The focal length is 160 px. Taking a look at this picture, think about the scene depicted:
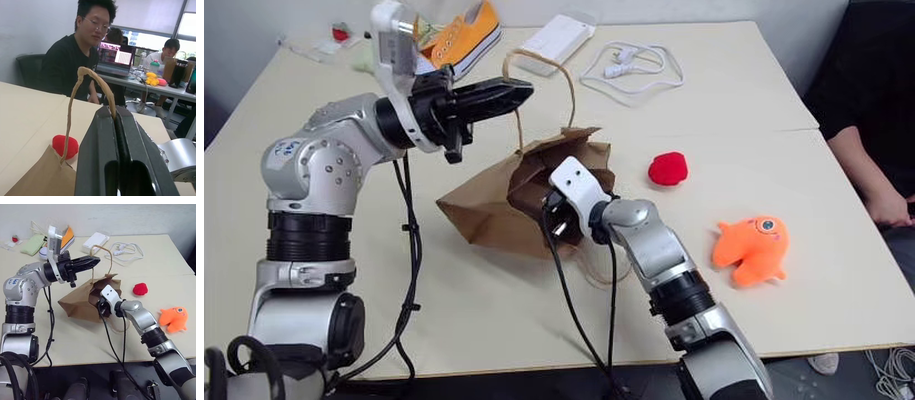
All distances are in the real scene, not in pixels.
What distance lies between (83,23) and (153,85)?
63.1 cm

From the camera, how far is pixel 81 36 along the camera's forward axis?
833 mm

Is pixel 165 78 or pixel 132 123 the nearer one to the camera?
pixel 132 123

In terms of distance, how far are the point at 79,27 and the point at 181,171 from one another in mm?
782

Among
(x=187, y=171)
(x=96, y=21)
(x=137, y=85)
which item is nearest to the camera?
(x=187, y=171)

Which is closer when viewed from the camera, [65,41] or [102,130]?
[102,130]

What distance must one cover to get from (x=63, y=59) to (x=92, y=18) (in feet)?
0.81

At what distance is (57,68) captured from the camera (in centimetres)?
83.7

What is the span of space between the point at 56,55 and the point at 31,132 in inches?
19.30

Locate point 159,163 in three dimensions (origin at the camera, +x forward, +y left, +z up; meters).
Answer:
(0.060, -0.023, -0.024)

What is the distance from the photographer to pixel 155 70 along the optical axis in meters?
1.37

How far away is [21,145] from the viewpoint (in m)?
0.40

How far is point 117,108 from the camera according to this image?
0.289 feet

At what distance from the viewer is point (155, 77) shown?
3.951 feet

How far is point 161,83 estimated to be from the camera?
1151 millimetres

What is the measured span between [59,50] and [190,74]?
3.023ft

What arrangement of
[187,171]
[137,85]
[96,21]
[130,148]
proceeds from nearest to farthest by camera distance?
[130,148] < [187,171] < [96,21] < [137,85]

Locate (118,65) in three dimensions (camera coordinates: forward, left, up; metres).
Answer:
(1.359, -0.176, 0.275)

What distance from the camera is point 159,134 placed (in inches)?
23.51

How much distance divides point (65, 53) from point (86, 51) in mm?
131

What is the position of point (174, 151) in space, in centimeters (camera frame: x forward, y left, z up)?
(24.5, -11.5, -8.1)

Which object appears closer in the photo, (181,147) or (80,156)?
(80,156)

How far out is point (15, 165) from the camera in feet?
1.13
